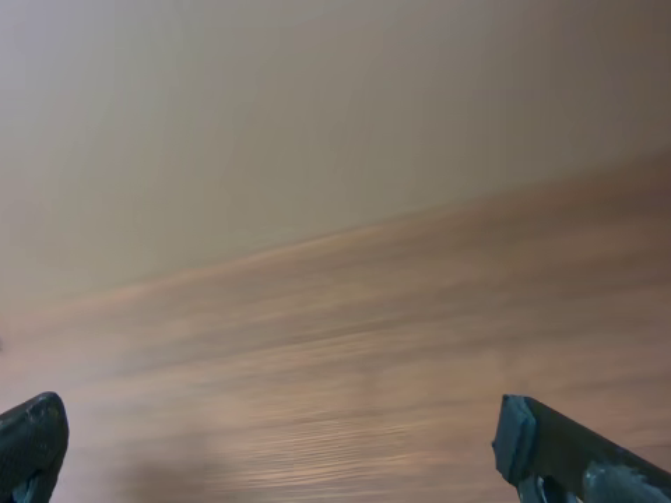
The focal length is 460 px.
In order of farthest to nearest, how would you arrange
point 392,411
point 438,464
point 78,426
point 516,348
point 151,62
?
point 151,62
point 78,426
point 516,348
point 392,411
point 438,464

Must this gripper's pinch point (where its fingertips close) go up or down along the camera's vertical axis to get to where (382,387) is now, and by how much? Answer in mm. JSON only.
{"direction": "down", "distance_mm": 71}

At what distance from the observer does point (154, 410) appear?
402mm

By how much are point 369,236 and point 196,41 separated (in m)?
0.322

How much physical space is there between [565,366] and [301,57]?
422mm

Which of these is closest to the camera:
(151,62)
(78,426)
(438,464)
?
(438,464)

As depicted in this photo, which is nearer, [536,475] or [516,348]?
[536,475]

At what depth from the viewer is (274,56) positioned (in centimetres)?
53.4

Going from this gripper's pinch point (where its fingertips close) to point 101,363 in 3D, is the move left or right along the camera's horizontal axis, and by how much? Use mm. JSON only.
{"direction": "left", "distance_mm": 262}

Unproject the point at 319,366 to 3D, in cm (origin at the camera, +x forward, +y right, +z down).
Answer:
(39.9, -1.5, 10.1)

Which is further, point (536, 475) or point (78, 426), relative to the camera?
point (78, 426)

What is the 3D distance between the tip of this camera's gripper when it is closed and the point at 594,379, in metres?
0.290

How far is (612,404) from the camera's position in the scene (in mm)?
297

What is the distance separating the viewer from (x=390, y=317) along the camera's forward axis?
0.435 metres

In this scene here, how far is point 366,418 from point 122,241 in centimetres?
48.6

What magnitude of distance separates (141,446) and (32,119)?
464 mm

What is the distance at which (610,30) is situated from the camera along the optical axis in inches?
20.76

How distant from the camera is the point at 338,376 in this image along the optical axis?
0.380 m

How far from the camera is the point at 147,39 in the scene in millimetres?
523

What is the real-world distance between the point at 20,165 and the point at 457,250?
0.596m

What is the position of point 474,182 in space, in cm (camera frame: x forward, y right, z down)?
(61.0, 17.9, -9.0)

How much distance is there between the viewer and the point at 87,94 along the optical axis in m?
0.551

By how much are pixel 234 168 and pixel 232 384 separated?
30.6 cm

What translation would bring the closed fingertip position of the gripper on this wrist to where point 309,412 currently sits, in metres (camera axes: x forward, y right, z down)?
(0.259, -0.011, 0.091)

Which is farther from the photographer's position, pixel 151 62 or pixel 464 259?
pixel 151 62

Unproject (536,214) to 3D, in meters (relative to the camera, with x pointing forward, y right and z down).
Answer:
(0.534, 0.224, -0.042)

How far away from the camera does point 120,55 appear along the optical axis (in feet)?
1.740
